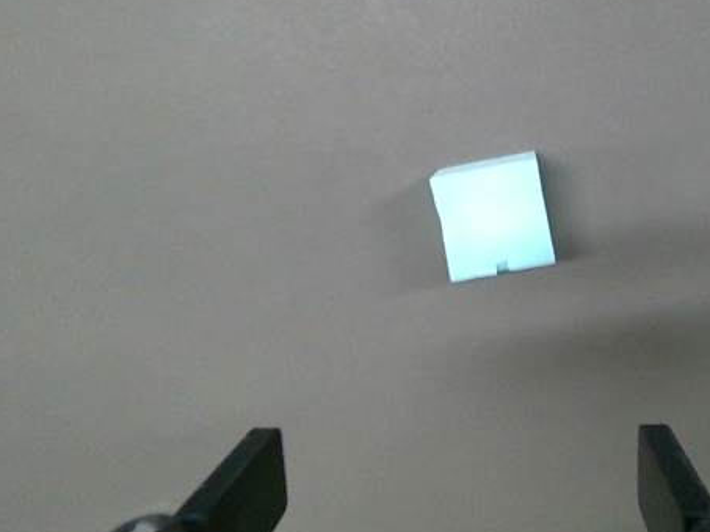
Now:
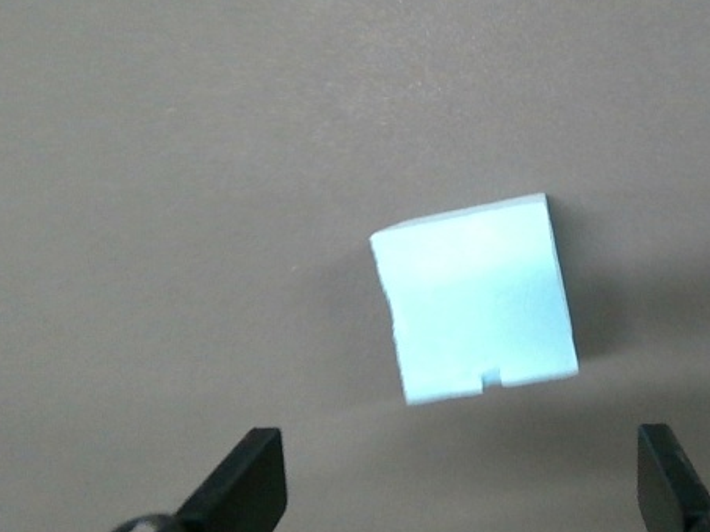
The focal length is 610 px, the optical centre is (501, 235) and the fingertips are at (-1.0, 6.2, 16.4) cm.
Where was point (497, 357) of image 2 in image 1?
[506, 254]
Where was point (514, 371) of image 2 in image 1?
[516, 262]
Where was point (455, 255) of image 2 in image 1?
[481, 192]
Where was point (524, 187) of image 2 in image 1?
[522, 147]
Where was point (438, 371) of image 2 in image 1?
[470, 262]
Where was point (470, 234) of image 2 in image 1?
[491, 179]
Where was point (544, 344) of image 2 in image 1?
[535, 247]
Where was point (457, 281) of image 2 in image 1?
[483, 208]
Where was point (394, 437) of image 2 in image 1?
[439, 309]
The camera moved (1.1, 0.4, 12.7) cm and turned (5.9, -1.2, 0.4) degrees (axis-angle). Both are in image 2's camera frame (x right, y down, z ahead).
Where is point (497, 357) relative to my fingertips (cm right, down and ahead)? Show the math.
Same point in image 1: (506, 254)
Lens distortion: small
Corrected for the turn = (506, 254) rotated by (-5.9, 1.2, -0.4) degrees = (519, 317)
Parallax in y = 317 - 357 = -40 px
Pixels from centre = 317 - 235 = 82 px
Depth = (focal length * move down - pixels from centre * move ahead) / parallax = (610 * 0.4 - 82 * 12.7) / (-40) = (244 - 1041.4) / (-40) = -797.4 / (-40) = 19.9 cm
Right of the camera = (x - centre x) * depth / focal length = (497 - 501) * 19.9 / 610 = -0.1 cm
Down from the camera = (y - centre y) * depth / focal length = (357 - 235) * 19.9 / 610 = 4.0 cm
From the fingertips = (right, down, depth) - fingertips = (-0.1, 4.0, 19.9) - (-1.0, 6.2, 16.4) = (0.9, -2.2, 3.5) cm
Between the fingers? no
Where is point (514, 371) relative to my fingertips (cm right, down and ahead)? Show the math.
Same point in image 1: (516, 262)
Lens distortion: small
Corrected for the turn = (516, 262) rotated by (-5.9, 1.2, -0.4) degrees = (529, 325)
Parallax in y = 325 - 371 = -46 px
Pixels from centre = 325 - 235 = 90 px
Depth = (focal length * move down - pixels from centre * move ahead) / parallax = (610 * 0.4 - 90 * 12.7) / (-46) = (244 - 1143) / (-46) = -899 / (-46) = 19.5 cm
Right of the camera = (x - centre x) * depth / focal length = (514 - 501) * 19.5 / 610 = 0.4 cm
Down from the camera = (y - centre y) * depth / focal length = (371 - 235) * 19.5 / 610 = 4.3 cm
From the fingertips = (right, down, depth) - fingertips = (0.4, 4.3, 19.5) - (-1.0, 6.2, 16.4) = (1.4, -1.9, 3.1) cm
Between the fingers? no
